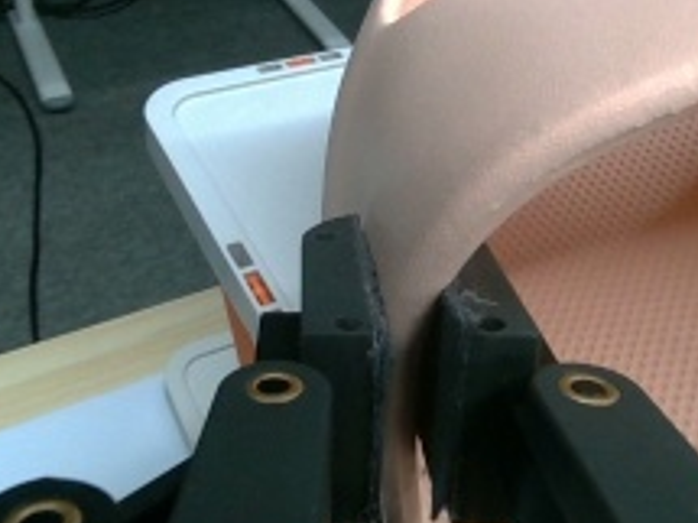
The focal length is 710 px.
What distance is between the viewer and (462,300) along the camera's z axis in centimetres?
8.2

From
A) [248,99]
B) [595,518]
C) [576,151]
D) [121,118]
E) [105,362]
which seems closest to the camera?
[595,518]

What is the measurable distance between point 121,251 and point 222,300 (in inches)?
37.35

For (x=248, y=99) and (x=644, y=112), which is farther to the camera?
(x=248, y=99)

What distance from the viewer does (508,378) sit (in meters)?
0.077

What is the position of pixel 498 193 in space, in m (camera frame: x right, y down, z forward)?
(0.017, -0.008, 0.081)

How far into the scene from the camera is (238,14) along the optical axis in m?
1.957

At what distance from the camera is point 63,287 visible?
1236mm

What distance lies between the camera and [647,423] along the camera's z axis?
2.65 inches

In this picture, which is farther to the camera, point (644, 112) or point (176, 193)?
point (176, 193)

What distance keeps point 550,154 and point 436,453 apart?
37 millimetres

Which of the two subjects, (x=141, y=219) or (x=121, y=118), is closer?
(x=141, y=219)

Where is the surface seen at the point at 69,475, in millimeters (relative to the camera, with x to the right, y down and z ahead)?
(-129, 99, 324)

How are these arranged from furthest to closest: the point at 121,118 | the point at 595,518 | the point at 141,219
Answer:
the point at 121,118 > the point at 141,219 > the point at 595,518

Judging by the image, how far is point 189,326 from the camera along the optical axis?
0.411 metres

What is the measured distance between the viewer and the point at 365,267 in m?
0.091

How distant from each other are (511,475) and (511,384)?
1.1 cm

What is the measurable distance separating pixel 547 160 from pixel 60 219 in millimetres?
1388

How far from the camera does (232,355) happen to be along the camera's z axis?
1.200 feet

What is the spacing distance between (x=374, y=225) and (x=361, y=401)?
2.9 centimetres

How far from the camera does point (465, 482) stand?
0.081m

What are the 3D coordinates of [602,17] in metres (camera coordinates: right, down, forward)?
(0.030, -0.029, 0.084)

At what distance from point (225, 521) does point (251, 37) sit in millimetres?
1955
